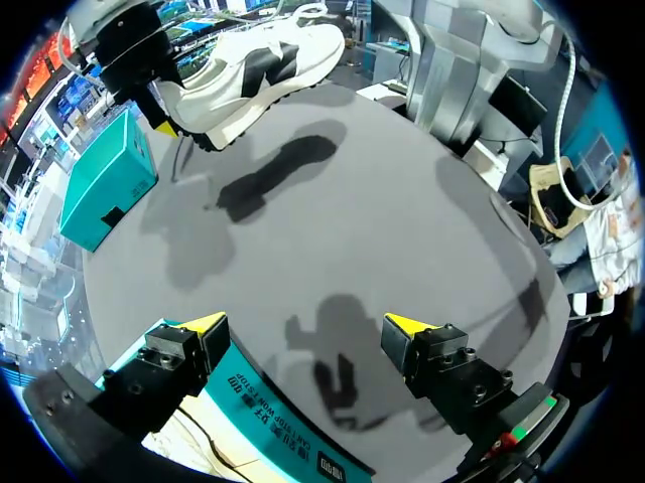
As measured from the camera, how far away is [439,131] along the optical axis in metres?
0.67

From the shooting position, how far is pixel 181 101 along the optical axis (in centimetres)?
16.8

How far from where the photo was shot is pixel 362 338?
0.915 ft

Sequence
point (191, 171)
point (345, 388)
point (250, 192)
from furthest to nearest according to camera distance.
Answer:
1. point (191, 171)
2. point (250, 192)
3. point (345, 388)

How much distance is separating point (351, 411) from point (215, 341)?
269 millimetres

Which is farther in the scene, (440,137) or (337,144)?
(440,137)

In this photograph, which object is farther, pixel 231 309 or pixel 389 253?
pixel 389 253

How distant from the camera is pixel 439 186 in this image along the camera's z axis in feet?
1.23

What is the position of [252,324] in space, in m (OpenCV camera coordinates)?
(-0.095, 0.125, 0.292)

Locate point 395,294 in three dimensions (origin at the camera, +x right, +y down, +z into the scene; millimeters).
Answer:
(121, 81, 302)

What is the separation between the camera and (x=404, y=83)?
0.90m

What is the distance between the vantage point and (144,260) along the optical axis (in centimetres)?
33.7

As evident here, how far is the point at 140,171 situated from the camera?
1.164 feet

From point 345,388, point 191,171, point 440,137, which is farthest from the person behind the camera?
point 440,137

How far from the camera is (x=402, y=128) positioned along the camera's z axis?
0.45m

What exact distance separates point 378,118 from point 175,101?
1.520 feet

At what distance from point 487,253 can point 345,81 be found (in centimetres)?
247.6

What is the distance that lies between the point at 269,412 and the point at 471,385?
24.3 centimetres

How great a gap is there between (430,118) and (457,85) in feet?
0.64

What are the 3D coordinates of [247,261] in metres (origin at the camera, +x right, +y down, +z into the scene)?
(-0.110, 0.032, 0.331)

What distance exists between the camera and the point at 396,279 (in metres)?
0.31

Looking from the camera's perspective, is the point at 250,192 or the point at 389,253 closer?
the point at 389,253

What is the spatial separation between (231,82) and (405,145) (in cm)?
38.8
